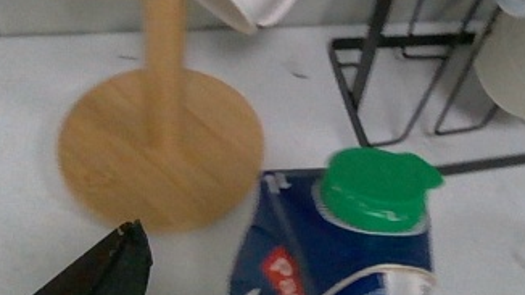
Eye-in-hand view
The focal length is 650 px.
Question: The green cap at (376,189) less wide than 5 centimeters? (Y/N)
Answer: Y.

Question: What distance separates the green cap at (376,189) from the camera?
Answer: Somewhere near 17.8 centimeters.

